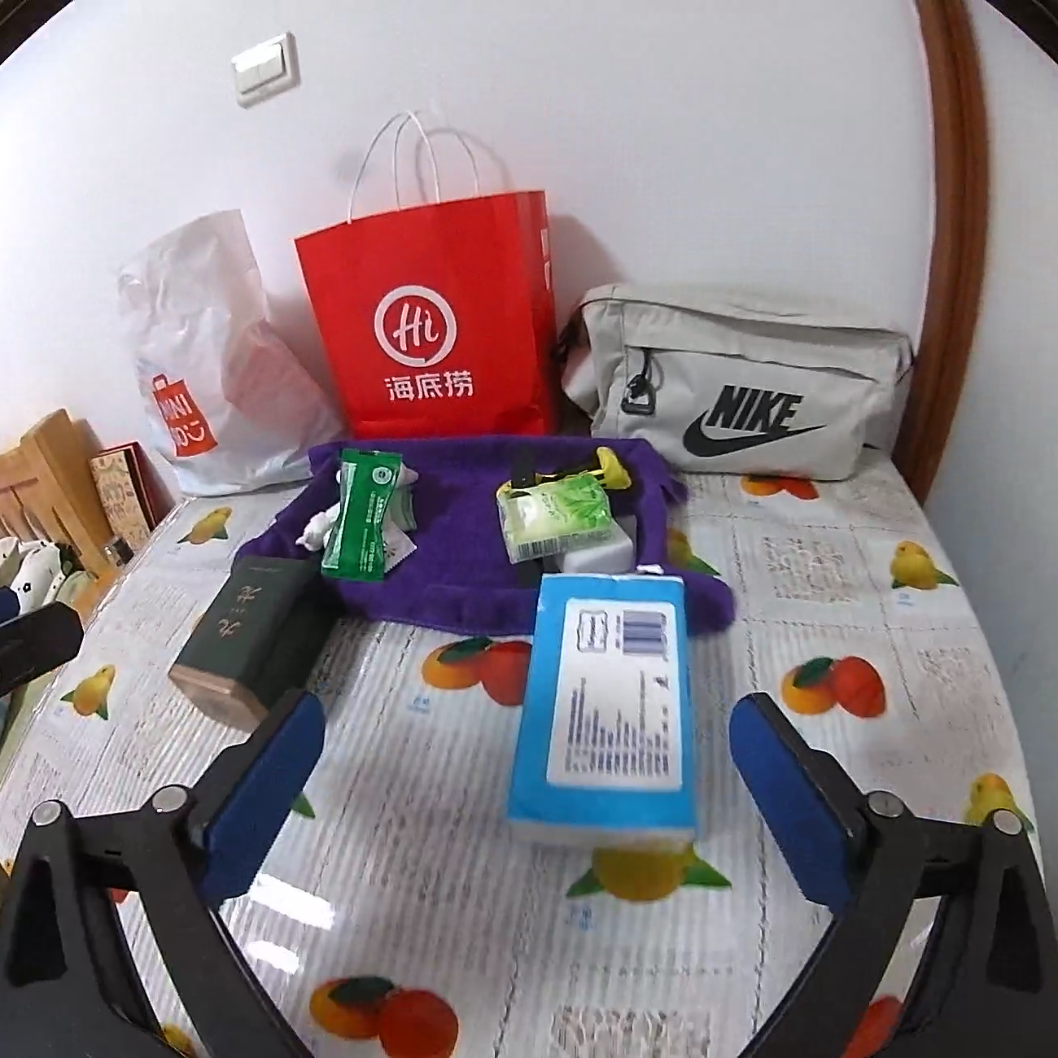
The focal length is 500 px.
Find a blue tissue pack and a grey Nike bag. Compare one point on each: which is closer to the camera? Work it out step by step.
Blue tissue pack: at (605, 736), depth ≈ 23.0 cm
Grey Nike bag: at (727, 380), depth ≈ 41.2 cm
Comparison: 23.0 < 41.2
Answer: blue tissue pack
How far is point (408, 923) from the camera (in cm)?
21.0
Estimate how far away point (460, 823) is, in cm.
25.6
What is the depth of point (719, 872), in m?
0.216
